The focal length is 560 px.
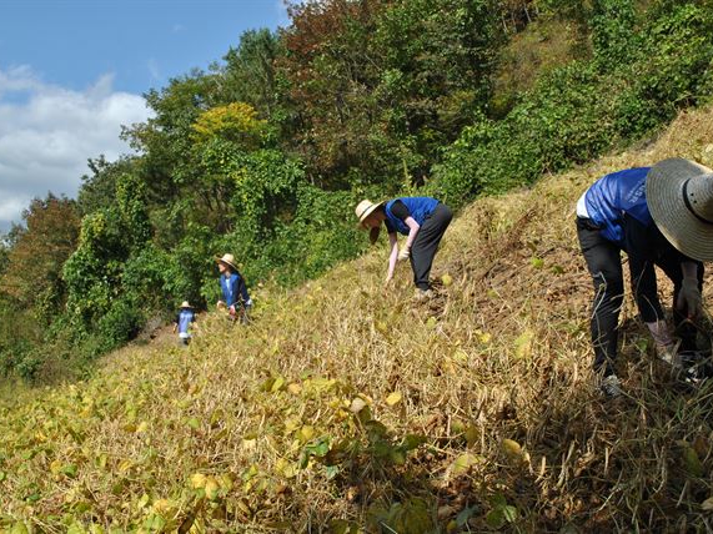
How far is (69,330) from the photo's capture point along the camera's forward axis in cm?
2130

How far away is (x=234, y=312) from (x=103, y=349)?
15.4 m

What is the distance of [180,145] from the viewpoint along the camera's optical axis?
26.3m

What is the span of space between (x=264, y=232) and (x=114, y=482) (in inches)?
574

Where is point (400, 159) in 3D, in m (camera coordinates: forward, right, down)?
(16.87, 1.30, -3.22)

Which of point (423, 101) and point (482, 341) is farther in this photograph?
point (423, 101)

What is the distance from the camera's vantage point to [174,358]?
18.4 feet

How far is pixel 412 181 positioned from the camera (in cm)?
1695

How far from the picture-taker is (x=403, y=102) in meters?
17.2

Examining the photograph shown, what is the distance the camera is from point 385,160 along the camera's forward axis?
1736cm

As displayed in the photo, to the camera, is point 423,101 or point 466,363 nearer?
point 466,363

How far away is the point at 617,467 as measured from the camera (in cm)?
245

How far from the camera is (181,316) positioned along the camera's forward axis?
9.91 metres

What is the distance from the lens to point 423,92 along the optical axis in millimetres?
17349

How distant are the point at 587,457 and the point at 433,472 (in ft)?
2.29

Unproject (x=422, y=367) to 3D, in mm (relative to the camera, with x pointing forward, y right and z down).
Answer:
(3306, 386, 587)

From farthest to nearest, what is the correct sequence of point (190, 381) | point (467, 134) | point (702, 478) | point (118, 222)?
1. point (118, 222)
2. point (467, 134)
3. point (190, 381)
4. point (702, 478)

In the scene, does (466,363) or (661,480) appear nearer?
(661,480)

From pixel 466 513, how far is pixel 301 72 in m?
20.6

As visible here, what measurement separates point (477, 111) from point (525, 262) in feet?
38.3

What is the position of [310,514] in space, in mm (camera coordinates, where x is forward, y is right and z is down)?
(2466, -202, 1084)

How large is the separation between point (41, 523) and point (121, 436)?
39.2 inches

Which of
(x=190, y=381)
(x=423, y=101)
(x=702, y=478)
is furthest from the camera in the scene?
(x=423, y=101)
